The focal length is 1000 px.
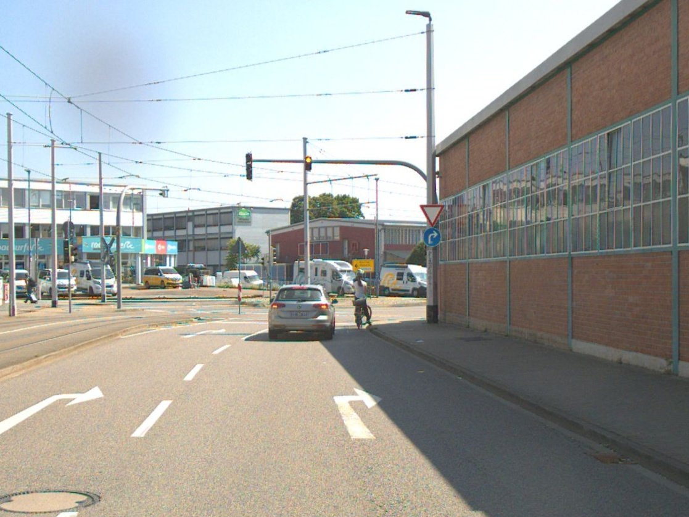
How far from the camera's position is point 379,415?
11811 millimetres

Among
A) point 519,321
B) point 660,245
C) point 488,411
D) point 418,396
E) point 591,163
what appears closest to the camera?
point 488,411

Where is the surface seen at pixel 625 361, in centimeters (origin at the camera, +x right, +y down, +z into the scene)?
(457, 160, 1647)

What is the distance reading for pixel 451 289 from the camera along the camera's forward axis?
107 ft

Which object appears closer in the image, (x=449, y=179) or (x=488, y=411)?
(x=488, y=411)

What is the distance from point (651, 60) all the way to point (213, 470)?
10.2 meters

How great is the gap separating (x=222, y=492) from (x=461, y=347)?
14678 millimetres

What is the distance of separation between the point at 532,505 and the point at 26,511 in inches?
139

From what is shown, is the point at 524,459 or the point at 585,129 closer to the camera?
the point at 524,459

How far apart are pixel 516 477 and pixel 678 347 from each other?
23.8 feet

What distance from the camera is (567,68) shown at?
19.7 m

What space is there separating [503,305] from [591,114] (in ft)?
25.5

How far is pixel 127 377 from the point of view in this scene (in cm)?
1610

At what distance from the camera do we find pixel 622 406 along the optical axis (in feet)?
38.3

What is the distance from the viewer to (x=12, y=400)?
12.8 m

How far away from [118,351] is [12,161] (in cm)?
2327

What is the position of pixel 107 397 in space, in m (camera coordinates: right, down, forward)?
(-3.22, 1.79, 13.33)

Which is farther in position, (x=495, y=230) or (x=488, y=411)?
(x=495, y=230)

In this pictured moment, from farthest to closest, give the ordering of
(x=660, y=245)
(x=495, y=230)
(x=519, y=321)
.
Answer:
(x=495, y=230) > (x=519, y=321) > (x=660, y=245)

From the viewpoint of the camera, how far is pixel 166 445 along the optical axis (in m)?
9.45

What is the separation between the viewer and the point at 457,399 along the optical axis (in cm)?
1343

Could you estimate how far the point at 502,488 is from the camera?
25.0 ft

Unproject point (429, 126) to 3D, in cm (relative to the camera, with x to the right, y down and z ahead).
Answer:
(280, -415, 3313)
